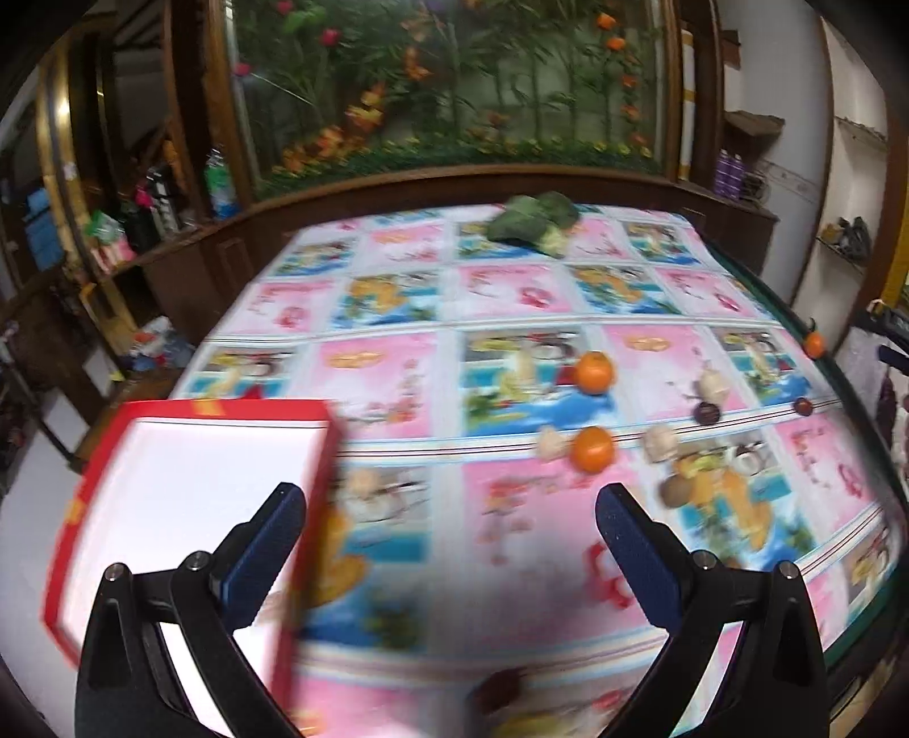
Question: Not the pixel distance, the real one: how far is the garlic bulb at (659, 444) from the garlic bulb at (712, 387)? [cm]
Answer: 9.3 centimeters

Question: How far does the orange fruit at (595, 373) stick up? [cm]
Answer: 3.0 centimeters

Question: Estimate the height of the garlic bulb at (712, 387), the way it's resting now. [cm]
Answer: 2.3 centimeters

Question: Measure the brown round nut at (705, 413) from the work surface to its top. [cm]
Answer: 1.6 centimeters

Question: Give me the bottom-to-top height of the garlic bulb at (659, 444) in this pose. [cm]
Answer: 2.2 centimeters

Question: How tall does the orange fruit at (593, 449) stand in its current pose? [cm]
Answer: 2.5 centimeters

